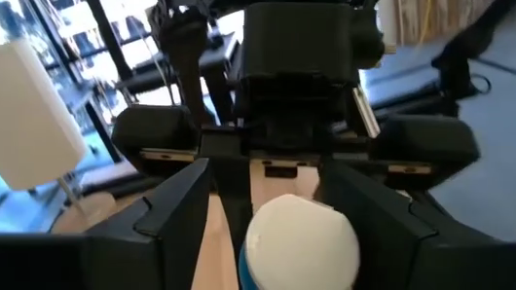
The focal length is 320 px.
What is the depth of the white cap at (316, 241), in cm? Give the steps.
Real size ≈ 2.8 cm
Opposite edges: (244, 241), (357, 241)
Size in the image = 357 - 244 = 113 px
Distance = focal length · real size / size in the image = 320 · 2.8 / 113 = 7.9 cm
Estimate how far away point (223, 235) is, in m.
0.574
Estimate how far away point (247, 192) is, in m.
0.163
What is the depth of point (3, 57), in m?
0.503
